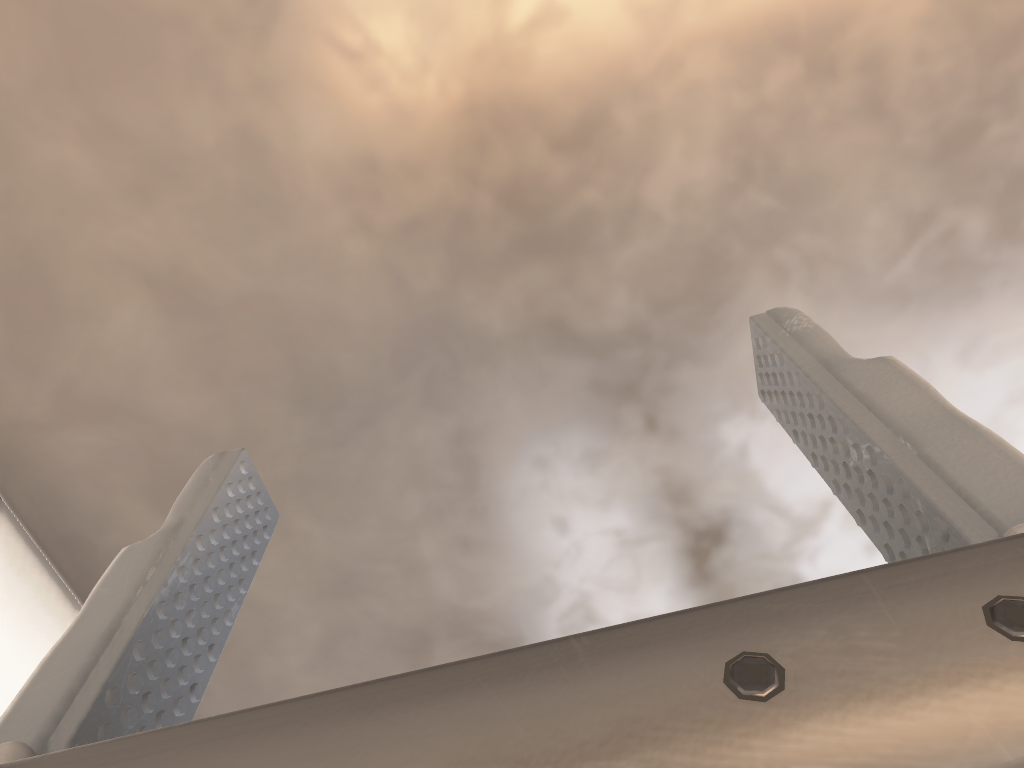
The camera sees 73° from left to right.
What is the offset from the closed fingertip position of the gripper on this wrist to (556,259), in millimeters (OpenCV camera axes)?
(21, -60, 135)

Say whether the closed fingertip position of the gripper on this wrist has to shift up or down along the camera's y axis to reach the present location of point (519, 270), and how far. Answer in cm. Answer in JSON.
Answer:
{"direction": "up", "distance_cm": 5.5}

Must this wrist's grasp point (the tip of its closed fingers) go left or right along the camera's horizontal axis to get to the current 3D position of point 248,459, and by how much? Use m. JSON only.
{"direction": "left", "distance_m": 0.056}

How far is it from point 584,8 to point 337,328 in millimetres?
157

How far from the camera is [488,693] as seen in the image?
0.200ft

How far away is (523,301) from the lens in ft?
0.967

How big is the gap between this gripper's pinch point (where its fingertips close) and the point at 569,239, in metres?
0.150

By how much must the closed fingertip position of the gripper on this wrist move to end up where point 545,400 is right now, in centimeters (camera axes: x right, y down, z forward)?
(1.8, -0.1, 16.4)

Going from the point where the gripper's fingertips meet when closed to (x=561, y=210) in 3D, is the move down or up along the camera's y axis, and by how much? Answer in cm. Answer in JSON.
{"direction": "up", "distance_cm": 7.8}

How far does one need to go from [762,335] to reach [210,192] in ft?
0.730

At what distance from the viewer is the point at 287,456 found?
323 mm

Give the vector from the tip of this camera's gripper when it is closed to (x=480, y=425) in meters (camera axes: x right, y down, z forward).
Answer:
(-0.012, 0.011, 0.168)

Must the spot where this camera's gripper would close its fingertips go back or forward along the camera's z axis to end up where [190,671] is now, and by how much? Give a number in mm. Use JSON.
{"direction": "back", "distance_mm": 39}

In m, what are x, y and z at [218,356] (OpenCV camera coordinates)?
(-0.127, -0.012, 0.300)

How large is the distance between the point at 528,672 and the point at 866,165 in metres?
0.279

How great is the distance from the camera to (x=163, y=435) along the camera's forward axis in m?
0.316

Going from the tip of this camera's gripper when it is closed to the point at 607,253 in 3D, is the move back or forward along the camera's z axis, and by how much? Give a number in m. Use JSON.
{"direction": "forward", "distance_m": 0.135}

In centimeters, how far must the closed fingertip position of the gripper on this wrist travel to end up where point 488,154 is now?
15.1

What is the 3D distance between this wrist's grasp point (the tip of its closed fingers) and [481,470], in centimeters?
18.2

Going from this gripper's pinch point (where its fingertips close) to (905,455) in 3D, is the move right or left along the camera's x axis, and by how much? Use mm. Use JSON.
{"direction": "right", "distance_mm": 55}
